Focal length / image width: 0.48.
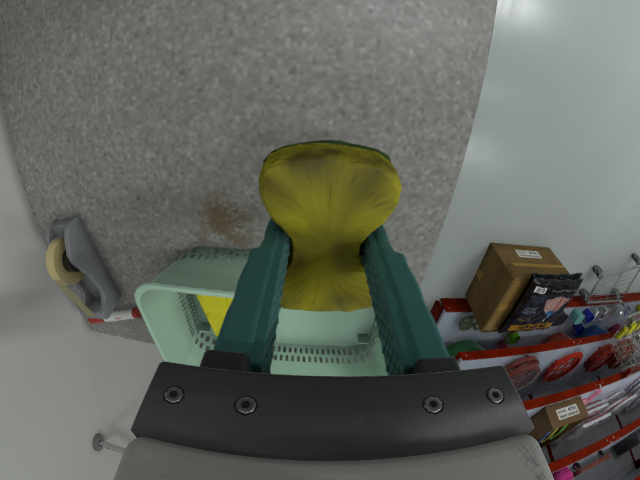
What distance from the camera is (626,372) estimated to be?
1078 mm

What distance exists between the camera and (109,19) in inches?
7.81

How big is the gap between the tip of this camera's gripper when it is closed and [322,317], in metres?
0.28

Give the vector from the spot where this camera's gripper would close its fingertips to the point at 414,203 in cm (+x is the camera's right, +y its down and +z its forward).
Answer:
(9.9, -3.5, 15.7)

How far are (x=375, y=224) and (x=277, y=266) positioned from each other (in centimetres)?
5.0

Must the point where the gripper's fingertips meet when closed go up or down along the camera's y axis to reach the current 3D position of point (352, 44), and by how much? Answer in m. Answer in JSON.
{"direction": "up", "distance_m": 0.164}

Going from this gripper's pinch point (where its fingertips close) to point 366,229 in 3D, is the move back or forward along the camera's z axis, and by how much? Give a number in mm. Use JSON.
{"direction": "back", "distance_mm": 27}

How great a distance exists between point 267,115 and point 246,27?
86 mm

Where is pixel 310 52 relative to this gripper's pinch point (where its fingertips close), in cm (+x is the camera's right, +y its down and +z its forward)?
(-1.1, -15.8, 6.8)

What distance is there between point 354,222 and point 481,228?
4.820 feet

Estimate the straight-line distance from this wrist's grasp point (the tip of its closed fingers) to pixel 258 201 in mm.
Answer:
174

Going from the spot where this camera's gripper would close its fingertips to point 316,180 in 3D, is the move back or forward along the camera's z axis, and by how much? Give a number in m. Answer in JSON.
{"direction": "back", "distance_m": 0.038}

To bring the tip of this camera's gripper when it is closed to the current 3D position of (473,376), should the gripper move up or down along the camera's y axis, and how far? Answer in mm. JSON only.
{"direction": "down", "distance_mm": 36}

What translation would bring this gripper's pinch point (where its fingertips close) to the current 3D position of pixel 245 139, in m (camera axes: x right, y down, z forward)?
(-0.075, -0.092, 0.115)

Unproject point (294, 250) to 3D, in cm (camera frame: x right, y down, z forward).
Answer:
(-1.2, 0.5, 14.8)

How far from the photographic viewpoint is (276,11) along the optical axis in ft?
0.70

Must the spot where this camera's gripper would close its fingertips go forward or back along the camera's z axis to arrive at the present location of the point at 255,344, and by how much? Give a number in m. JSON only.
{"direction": "back", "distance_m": 0.087}

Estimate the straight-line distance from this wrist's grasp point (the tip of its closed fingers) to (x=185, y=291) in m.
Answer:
0.17

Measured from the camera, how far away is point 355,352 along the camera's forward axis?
463mm

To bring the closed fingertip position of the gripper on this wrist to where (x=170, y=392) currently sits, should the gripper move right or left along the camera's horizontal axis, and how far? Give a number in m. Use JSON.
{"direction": "left", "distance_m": 0.033}
